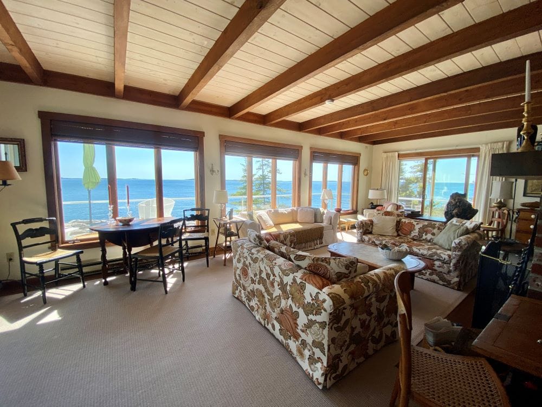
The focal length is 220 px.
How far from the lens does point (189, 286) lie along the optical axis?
117 inches

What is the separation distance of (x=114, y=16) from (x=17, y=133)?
2388mm

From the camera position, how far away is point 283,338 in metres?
1.89

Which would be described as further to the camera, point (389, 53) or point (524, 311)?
point (389, 53)

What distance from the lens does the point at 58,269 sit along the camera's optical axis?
2.94 meters

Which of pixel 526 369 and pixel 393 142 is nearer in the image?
pixel 526 369

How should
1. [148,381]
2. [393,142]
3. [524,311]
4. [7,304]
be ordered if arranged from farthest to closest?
[393,142]
[7,304]
[148,381]
[524,311]

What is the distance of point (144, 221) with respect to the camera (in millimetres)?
3324

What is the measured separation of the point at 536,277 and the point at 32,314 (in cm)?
422

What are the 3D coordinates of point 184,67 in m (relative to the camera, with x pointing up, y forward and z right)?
(1.66, 2.71, -1.05)

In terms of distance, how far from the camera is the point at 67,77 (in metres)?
2.96

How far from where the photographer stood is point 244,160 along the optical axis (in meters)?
4.84

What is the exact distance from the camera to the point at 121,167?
3.54 m

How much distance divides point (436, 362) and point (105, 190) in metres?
4.27

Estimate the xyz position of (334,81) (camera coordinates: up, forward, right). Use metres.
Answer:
(1.67, 3.05, 0.87)

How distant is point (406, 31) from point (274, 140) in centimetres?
328

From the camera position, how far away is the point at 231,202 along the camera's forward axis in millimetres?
4863

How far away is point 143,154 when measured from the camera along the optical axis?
3.71 meters

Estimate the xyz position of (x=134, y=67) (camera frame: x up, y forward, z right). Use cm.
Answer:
(167, 274, -168)

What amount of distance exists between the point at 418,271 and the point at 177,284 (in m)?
2.98

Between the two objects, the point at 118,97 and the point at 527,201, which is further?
the point at 527,201

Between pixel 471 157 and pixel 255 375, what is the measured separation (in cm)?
649

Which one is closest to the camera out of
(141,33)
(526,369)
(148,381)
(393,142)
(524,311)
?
(526,369)
